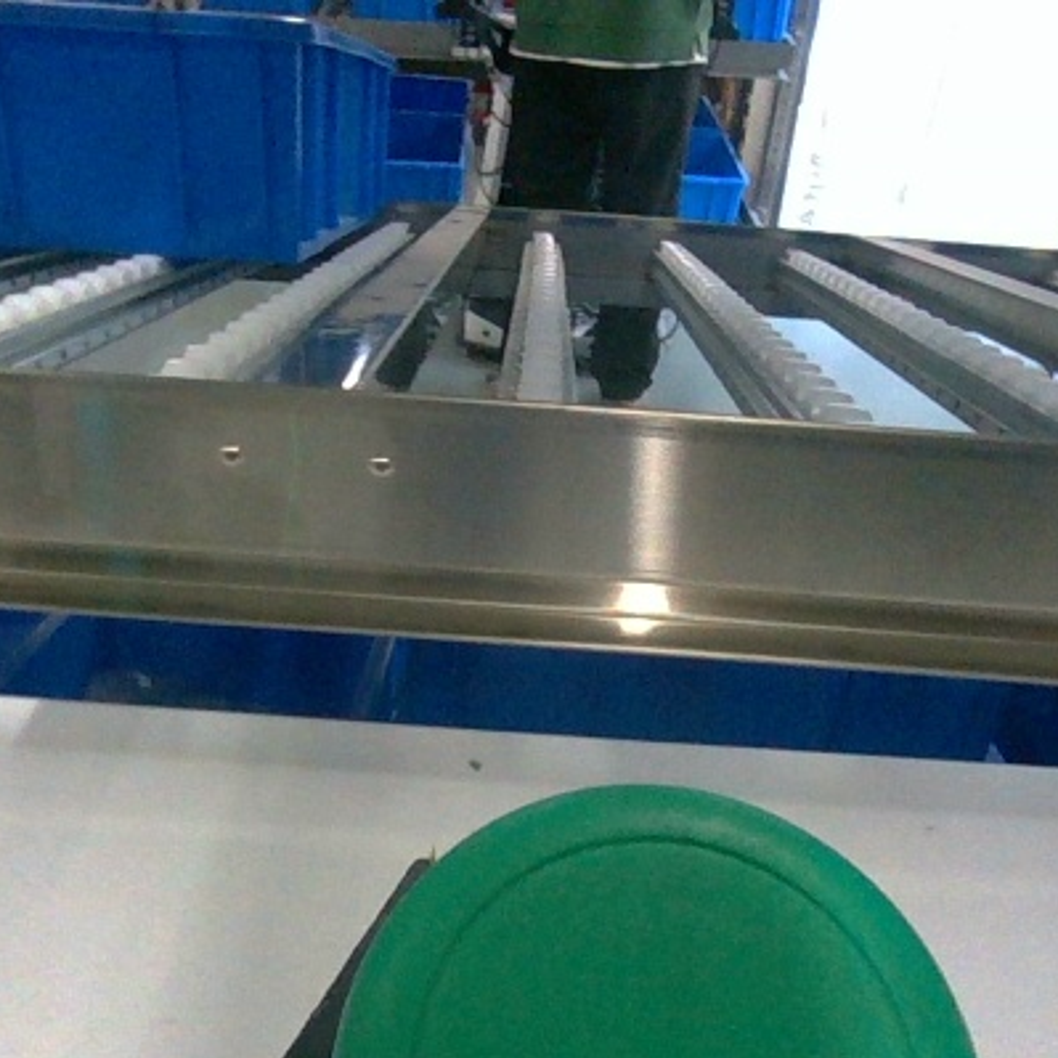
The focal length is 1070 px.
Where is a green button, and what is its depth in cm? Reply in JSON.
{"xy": [661, 1051], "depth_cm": 6.5}
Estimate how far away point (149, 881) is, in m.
0.41
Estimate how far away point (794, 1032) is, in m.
0.07
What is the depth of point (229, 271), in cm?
86.0
